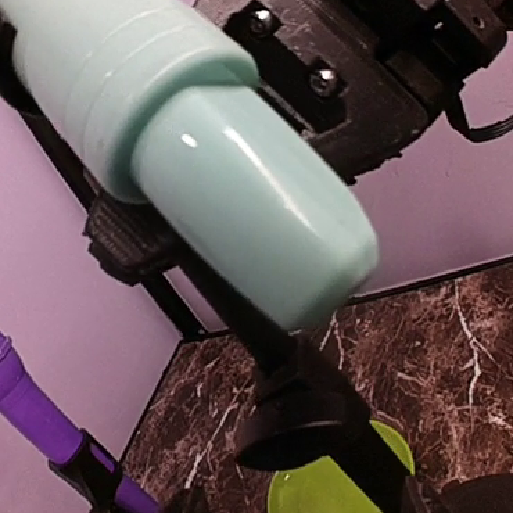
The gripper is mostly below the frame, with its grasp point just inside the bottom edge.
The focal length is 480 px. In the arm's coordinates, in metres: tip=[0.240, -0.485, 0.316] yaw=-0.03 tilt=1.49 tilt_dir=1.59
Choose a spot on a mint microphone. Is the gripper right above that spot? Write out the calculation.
Mint microphone: at (222, 157)
Spot straight below the gripper: below the image
Gap right in the image ≈ 0.025 m
Gap up in the image ≈ 0.005 m
Image right, in the arm's axes = (cos(yaw), sin(yaw)) = (cos(-0.03), sin(-0.03)) = (1.000, -0.030)
Image up, in the arm's axes = (-sin(yaw), cos(yaw)) = (0.030, 1.000)
Move = gap right × image right + gap up × image up = 0.025 × (1.000, -0.030) + 0.005 × (0.030, 1.000) = (0.025, 0.004) m
Target = tip + move = (0.240, -0.485) + (0.025, 0.004) = (0.265, -0.481) m
Length of the move = √(0.025² + 0.004²) = 0.025 m
Lined up (within 0.02 m)? 0.025 ≥ 0.02, so no
